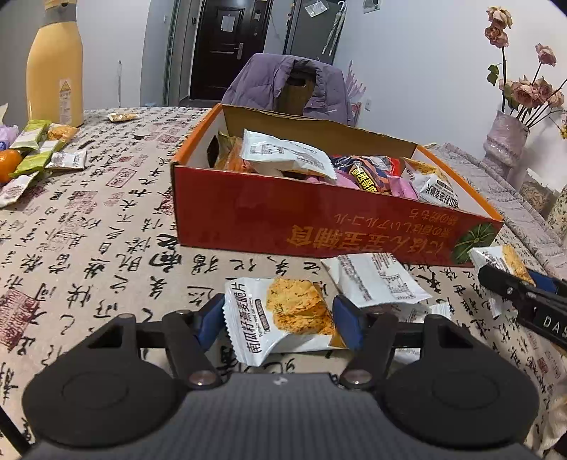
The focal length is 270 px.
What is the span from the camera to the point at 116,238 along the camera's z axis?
19.3 cm

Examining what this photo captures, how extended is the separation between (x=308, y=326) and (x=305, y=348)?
1.5 centimetres

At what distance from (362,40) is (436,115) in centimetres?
133.5

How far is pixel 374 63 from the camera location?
1.614 m

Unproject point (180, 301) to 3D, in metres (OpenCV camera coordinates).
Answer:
(-0.067, 0.043, 0.162)

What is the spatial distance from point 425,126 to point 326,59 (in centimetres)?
197.9

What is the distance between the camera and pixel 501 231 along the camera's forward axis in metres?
0.366

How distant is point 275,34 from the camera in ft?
11.532

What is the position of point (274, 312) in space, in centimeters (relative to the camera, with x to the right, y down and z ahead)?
(-0.4, 4.1, 14.0)

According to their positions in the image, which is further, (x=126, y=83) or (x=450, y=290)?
(x=126, y=83)

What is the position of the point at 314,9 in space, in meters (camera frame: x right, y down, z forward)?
(0.352, -2.461, 2.075)

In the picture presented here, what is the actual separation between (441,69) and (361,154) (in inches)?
43.92

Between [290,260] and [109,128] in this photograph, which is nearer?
[290,260]

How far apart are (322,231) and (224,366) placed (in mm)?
120

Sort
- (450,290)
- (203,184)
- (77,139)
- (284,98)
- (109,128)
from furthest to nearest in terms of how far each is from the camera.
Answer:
(284,98) → (109,128) → (77,139) → (450,290) → (203,184)

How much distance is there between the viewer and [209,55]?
3.580 m

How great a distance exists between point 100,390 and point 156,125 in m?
0.512

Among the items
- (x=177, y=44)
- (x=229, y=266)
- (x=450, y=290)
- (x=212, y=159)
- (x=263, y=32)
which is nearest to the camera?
(x=229, y=266)

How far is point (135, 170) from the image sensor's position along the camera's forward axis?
0.941 feet

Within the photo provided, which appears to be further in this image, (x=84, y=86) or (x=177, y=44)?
(x=177, y=44)

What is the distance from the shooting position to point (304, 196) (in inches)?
7.04

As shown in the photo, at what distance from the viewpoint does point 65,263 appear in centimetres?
15.8

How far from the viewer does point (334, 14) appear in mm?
2110
